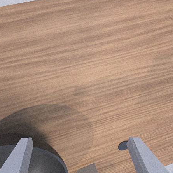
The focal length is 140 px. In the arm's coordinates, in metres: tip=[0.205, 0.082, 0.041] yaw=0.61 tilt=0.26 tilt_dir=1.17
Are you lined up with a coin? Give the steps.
Coin: pixel (123, 145)
Where the gripper would land: (64, 98)
Error right in the picture ≈ 0.101 m
Error up in the picture ≈ -0.111 m
Picture right, in the arm's axes = (cos(yaw), sin(yaw)) = (cos(0.61), sin(0.61)) = (0.820, 0.573)
Picture up, in the arm's axes = (-sin(yaw), cos(yaw)) = (-0.573, 0.820)
Move = error right × picture right + error up × picture up = 0.101 × (0.820, 0.573) + (-0.111) × (-0.573, 0.820) = (0.146, -0.033) m
New position = tip + move = (0.205, 0.082) + (0.146, -0.033) = (0.351, 0.049) m
Length of the move = √(0.146² + (-0.033)²) = 0.150 m
Lined up (within 0.02 m)? 0.150 ≥ 0.02, so no
